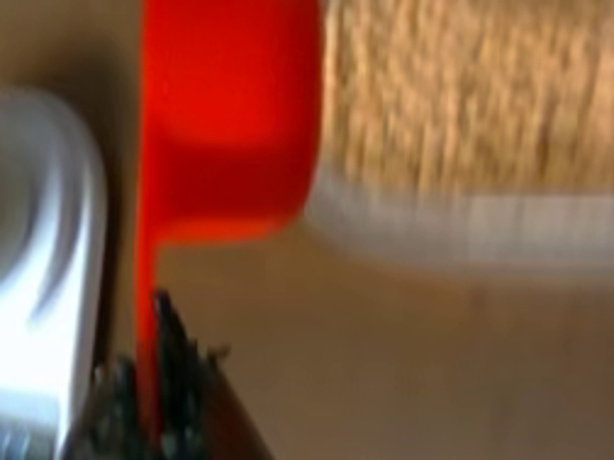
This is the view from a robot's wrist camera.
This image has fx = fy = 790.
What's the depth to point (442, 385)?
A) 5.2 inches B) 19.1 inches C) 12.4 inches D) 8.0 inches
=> C
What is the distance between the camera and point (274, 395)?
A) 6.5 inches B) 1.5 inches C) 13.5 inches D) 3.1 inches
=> C
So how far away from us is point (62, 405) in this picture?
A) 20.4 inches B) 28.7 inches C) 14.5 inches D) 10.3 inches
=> C
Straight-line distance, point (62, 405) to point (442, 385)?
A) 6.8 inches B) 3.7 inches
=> A
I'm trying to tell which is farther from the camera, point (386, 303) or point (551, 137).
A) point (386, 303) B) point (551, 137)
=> A
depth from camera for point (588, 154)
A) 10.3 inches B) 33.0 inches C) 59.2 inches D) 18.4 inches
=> A
